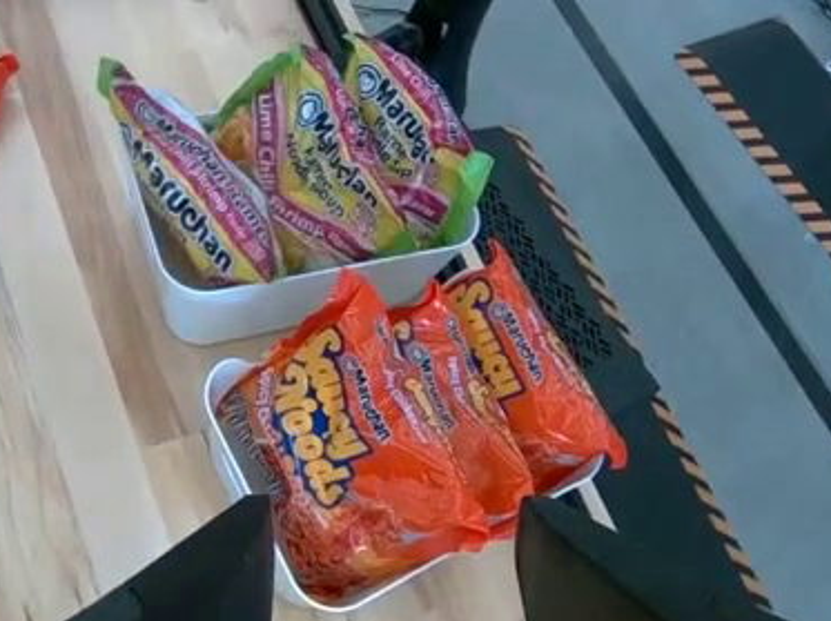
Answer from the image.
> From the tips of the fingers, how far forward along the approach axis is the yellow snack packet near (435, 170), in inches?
13.4in
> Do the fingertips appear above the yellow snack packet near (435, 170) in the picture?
no
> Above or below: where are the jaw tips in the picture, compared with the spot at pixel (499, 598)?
above
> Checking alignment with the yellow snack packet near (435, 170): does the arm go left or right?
right
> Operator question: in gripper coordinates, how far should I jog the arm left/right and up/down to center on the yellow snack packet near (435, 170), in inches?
1.9in right and 1.5in up
